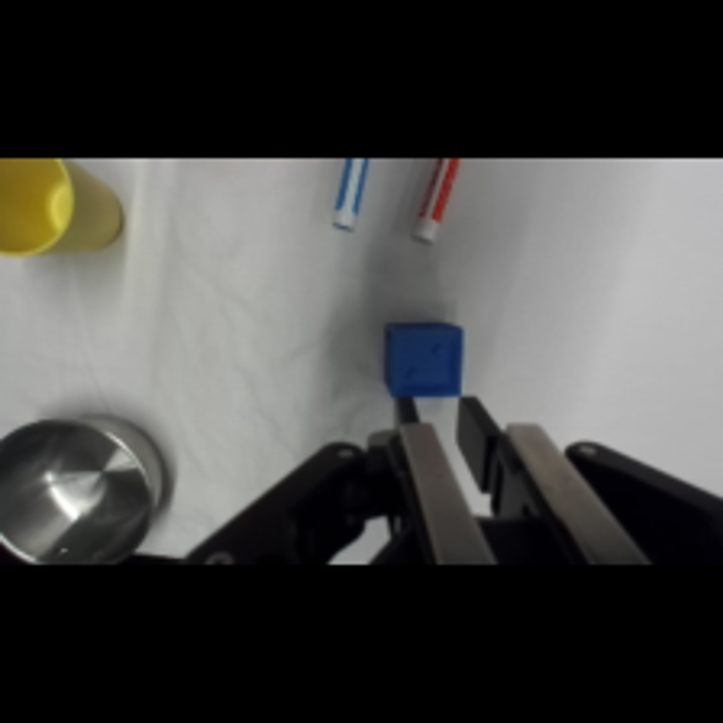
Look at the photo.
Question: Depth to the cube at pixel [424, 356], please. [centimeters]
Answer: about 30.3 cm

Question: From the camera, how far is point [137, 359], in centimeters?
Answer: about 34.0 cm

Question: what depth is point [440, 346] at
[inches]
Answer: about 12.0 in

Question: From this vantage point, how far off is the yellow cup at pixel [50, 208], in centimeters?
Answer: about 30.9 cm

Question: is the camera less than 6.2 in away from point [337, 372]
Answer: no

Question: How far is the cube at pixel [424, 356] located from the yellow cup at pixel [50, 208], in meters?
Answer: about 0.318 m

